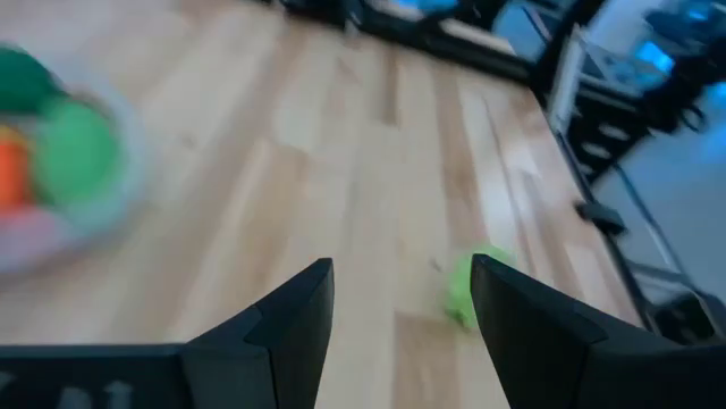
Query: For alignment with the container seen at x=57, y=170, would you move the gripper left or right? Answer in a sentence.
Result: I'd say left.
